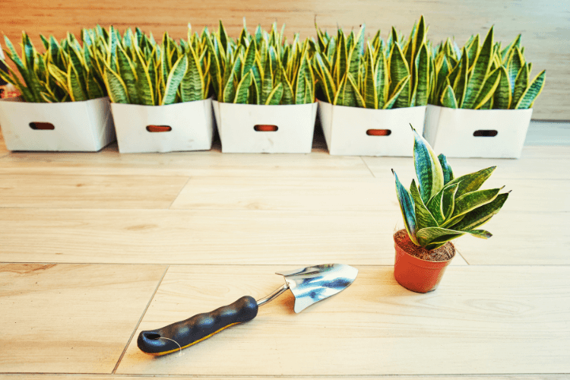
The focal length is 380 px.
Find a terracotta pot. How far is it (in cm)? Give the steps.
Position in the image: (418, 271)
Edge pixels: (394, 264), (441, 278)
Apparent size = √((441 - 394)² + (278 - 264)²) = 49 px
Actual size ≈ 6.8 cm
Depth = focal length × actual size / apparent size = 380 × 6.8 / 49 = 52.7 cm
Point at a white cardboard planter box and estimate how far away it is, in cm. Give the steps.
Position in the image: (476, 131)
Edge pixels: (424, 130), (526, 133)
Apparent size = √((526 - 424)² + (133 - 130)²) = 102 px
Actual size ≈ 28.5 cm
Depth = focal length × actual size / apparent size = 380 × 28.5 / 102 = 106.2 cm
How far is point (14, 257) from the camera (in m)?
0.607
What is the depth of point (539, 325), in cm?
49.7
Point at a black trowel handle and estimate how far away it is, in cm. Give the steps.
Position in the image: (196, 327)
Edge pixels: (138, 347), (257, 305)
Apparent size = √((257 - 138)² + (347 - 305)²) = 126 px
Actual size ≈ 14.7 cm
Depth = focal length × actual size / apparent size = 380 × 14.7 / 126 = 44.3 cm
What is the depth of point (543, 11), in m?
1.530
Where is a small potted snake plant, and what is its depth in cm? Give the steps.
Position in the image: (438, 216)
Edge pixels: (410, 289), (450, 166)
Apparent size = √((450 - 410)² + (289 - 166)²) = 129 px
Actual size ≈ 16.9 cm
Depth = focal length × actual size / apparent size = 380 × 16.9 / 129 = 49.8 cm
